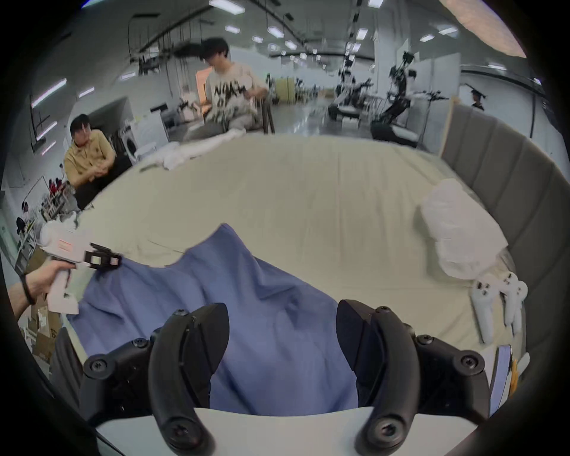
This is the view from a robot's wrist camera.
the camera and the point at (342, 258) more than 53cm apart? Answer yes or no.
No.
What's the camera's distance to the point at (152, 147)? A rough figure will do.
139cm.
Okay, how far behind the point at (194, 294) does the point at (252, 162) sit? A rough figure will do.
32cm.
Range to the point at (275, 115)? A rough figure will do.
392cm.
